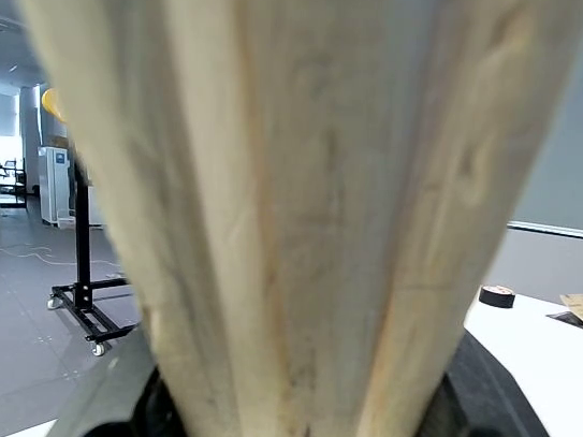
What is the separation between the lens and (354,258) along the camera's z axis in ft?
0.177

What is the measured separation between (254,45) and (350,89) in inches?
0.54

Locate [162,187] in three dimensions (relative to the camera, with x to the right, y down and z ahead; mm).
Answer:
(-20, -5, 53)

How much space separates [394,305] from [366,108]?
1.36 inches

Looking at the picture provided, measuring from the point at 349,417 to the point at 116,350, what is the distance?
0.168ft

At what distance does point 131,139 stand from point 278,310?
0.119 ft

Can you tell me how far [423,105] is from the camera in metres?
0.047

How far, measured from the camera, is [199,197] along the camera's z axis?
53 mm

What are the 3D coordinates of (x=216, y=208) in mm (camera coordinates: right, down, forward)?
(-12, -1, 53)

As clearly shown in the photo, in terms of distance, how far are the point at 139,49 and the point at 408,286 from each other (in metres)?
0.055

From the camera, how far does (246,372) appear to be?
0.208ft

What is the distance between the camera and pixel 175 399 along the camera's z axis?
65 millimetres

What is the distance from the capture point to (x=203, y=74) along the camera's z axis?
1.88 inches

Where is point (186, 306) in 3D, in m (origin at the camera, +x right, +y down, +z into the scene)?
(-0.020, 0.017, 0.061)

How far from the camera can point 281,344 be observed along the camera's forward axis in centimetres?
6.1

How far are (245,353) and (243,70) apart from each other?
0.161ft

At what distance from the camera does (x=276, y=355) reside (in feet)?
0.203

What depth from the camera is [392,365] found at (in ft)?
0.204
